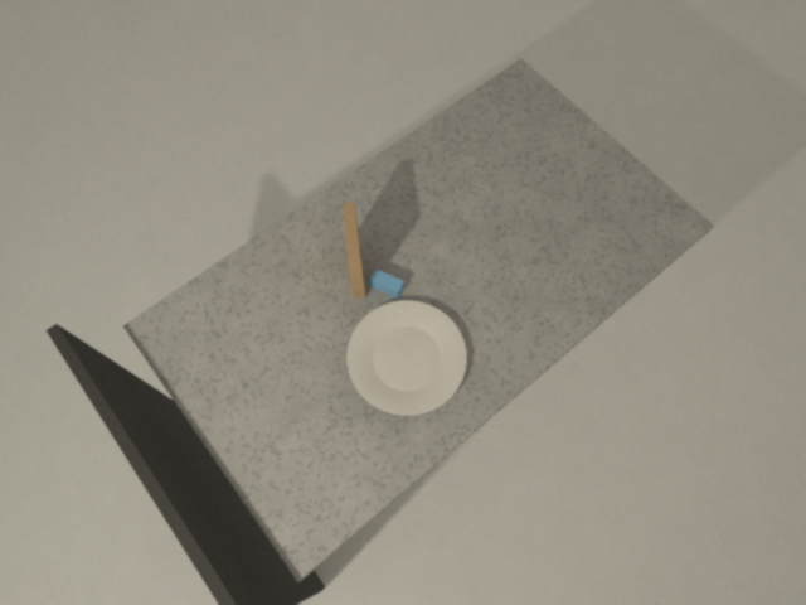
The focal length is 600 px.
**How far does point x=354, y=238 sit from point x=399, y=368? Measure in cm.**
25

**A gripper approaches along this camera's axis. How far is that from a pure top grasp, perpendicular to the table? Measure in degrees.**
22

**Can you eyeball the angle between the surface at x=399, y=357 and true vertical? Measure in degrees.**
90

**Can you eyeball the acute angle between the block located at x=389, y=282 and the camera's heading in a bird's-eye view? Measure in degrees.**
64

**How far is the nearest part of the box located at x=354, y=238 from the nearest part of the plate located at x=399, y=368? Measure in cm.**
4

